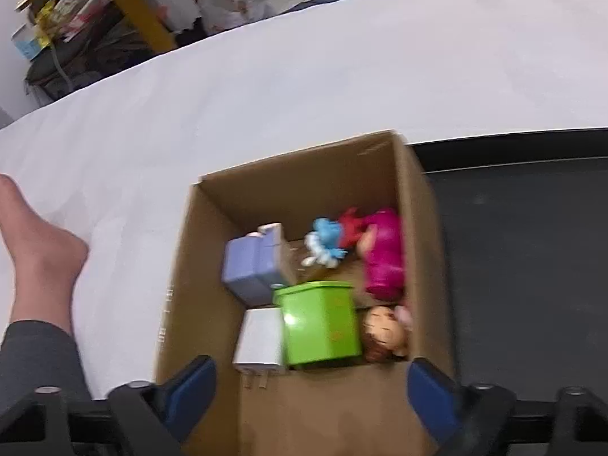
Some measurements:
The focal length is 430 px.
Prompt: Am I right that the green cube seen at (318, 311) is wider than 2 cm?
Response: yes

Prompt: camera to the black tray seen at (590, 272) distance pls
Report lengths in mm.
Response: about 252 mm

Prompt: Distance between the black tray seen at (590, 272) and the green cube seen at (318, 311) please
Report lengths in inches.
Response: about 7.6 in

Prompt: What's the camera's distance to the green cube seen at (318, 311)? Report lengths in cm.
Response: about 25.9 cm

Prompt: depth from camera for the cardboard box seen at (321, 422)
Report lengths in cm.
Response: about 27.0 cm

